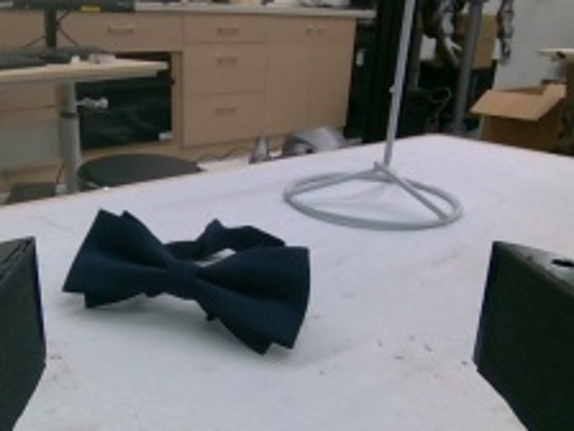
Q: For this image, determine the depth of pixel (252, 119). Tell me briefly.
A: I'd estimate 331.7 cm.
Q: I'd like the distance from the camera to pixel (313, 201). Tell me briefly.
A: It's roughly 45.7 cm from the lens.
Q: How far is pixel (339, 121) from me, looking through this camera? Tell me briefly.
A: Somewhere near 386.0 cm.
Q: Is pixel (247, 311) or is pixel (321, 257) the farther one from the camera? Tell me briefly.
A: Pixel (321, 257) is farther.
